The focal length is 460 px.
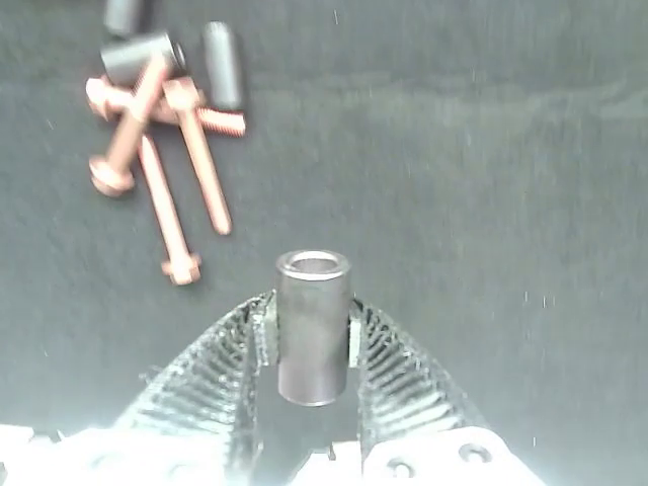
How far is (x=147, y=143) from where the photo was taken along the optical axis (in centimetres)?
23.9

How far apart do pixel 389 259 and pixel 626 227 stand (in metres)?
0.125

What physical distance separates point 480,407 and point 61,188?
268 millimetres

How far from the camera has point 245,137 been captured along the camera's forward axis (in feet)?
0.799

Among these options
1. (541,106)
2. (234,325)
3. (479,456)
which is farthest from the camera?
(541,106)

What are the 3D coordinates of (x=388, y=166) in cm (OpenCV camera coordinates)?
(3.6, -3.7, 24.3)

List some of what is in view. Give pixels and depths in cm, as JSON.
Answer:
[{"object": "upright sleeve", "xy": [313, 355], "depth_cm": 11.7}]

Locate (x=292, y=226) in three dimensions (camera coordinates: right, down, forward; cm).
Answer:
(-1.6, -0.5, 25.3)

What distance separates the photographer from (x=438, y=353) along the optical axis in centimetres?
26.4

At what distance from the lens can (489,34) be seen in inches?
8.90

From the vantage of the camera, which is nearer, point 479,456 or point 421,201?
point 479,456

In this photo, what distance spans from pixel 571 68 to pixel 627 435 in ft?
0.693

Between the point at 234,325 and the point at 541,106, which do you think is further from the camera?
the point at 541,106

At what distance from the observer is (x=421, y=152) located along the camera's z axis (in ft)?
0.788

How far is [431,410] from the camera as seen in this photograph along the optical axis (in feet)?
0.290

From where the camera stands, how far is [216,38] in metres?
0.222

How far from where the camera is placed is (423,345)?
26.4 cm

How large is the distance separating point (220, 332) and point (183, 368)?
0.015 metres
